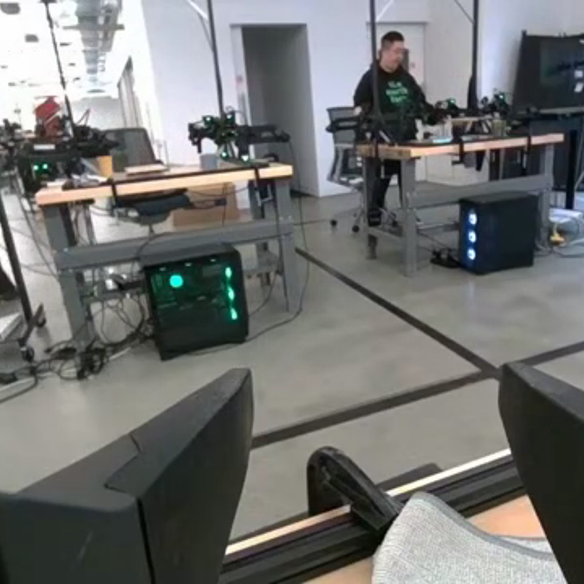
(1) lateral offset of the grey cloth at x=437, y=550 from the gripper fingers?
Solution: right 50 mm
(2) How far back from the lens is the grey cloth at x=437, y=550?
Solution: approximately 283 mm
